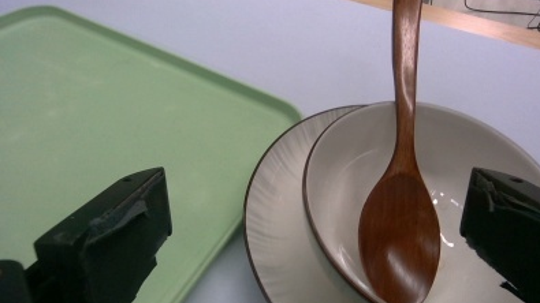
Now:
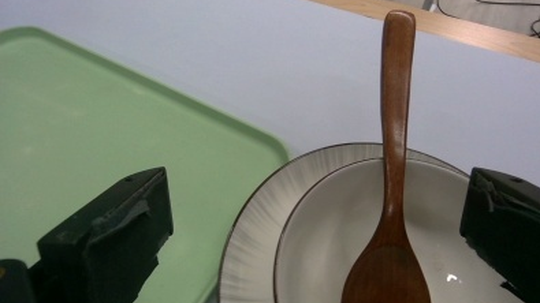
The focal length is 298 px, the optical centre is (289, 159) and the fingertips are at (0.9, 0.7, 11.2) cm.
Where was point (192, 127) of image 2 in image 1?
[207, 96]
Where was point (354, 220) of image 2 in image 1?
[366, 163]
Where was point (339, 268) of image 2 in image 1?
[354, 208]
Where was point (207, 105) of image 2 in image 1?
[222, 75]
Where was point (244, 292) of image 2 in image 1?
[267, 230]
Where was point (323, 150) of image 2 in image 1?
[334, 110]
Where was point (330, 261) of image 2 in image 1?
[345, 199]
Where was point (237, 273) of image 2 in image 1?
[261, 213]
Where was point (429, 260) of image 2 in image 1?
[436, 201]
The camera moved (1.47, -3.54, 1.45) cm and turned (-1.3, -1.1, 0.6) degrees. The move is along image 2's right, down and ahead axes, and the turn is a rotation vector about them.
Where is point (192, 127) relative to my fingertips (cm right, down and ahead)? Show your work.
Same point in image 1: (207, 96)
Lens distortion: small
Corrected for the turn = (207, 96) rotated by (1.3, 1.1, -0.6) degrees = (212, 90)
Disparity in y = 90 − 127 = -37 px
Pixels from centre = 90 − 159 = -69 px
Depth = (focal length × move down − pixels from centre × move ahead) ÷ disparity = (298 × (-3.54) − (-69) × 1.45) ÷ (-37) = (-1054.92 − (-100.05)) ÷ (-37) = -954.87 ÷ (-37) = 25.8 cm
Right of the camera = (x − centre x) × depth ÷ focal length = (192 − 289) × 25.8 ÷ 298 = -8.4 cm
Down from the camera = (y − centre y) × depth ÷ focal length = (127 − 159) × 25.8 ÷ 298 = -2.8 cm
From the fingertips = (right, down, depth) − fingertips = (-8.4, -2.8, 25.8) − (0.9, 0.7, 11.2) = (-9.3, -3.5, 14.6) cm
Would the fingertips close on that exact spot? no
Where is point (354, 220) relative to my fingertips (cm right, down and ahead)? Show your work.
Same point in image 1: (366, 163)
Lens distortion: small
Corrected for the turn = (366, 163) rotated by (1.3, 1.1, -0.6) degrees = (372, 155)
Disparity in y = 155 − 220 = -65 px
Pixels from centre = 155 − 159 = -4 px
Depth = (focal length × move down − pixels from centre × move ahead) ÷ disparity = (298 × (-3.54) − (-4) × 1.45) ÷ (-65) = (-1054.92 − (-5.8)) ÷ (-65) = -1049.12 ÷ (-65) = 16.1 cm
Right of the camera = (x − centre x) × depth ÷ focal length = (354 − 289) × 16.1 ÷ 298 = 3.5 cm
Down from the camera = (y − centre y) × depth ÷ focal length = (220 − 159) × 16.1 ÷ 298 = 3.3 cm
From the fingertips = (right, down, depth) − fingertips = (3.5, 3.3, 16.1) − (0.9, 0.7, 11.2) = (2.6, 2.6, 4.9) cm
Would the fingertips close on that exact spot? no
